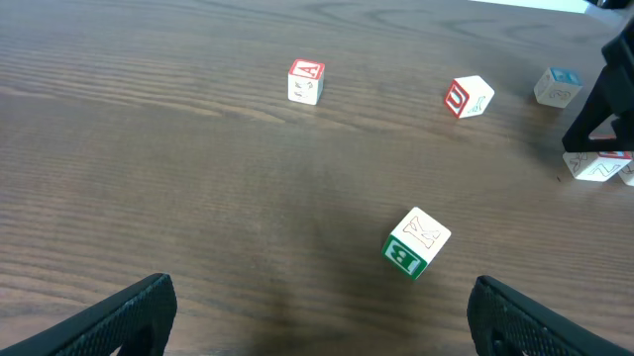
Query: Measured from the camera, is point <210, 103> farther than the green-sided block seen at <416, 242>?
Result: yes
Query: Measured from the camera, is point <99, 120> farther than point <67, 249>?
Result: yes
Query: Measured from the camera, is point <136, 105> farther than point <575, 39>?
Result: no
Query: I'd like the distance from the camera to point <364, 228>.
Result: about 24.2 centimetres
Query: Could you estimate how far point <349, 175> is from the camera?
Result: about 27.3 centimetres
